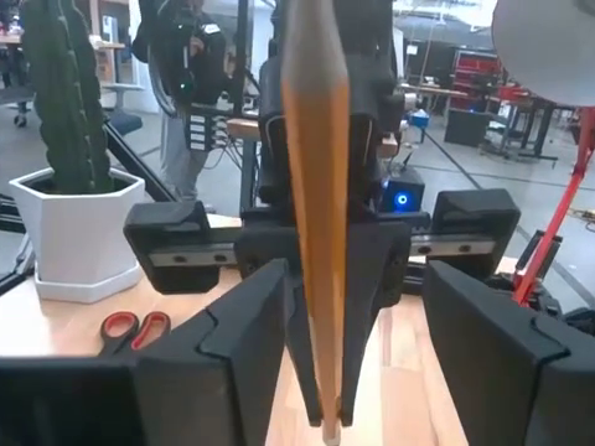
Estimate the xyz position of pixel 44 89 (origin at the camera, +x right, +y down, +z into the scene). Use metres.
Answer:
(-0.275, -0.145, 0.449)

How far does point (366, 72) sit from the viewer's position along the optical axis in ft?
0.54

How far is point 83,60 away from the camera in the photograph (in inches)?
17.72

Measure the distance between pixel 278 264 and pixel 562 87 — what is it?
305mm

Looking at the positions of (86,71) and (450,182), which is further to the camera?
(450,182)

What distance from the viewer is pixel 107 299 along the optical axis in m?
0.52

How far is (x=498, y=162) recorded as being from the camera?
4918 mm

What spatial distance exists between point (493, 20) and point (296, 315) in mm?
283

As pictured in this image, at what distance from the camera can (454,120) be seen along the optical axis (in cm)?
497.9

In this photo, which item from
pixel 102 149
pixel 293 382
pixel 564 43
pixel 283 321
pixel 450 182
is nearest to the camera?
pixel 283 321

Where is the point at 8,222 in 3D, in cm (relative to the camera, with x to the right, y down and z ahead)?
(-46.8, -0.1, 67.2)

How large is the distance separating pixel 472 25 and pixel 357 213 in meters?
5.34

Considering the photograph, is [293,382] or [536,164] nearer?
[293,382]

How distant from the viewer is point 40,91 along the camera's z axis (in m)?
0.45

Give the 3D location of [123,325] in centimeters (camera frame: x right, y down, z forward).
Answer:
(-19.7, 11.6, 46.5)

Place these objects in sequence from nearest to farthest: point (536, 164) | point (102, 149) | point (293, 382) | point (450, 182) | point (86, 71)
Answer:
point (293, 382) < point (86, 71) < point (102, 149) < point (450, 182) < point (536, 164)

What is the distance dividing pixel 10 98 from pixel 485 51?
17.018ft

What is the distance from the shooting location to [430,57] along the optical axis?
4.74 m

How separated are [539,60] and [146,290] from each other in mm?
512

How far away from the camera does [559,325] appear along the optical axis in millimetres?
67

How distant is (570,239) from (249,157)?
288.5 cm

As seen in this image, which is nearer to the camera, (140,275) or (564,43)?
(564,43)

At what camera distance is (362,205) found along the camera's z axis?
19.2cm
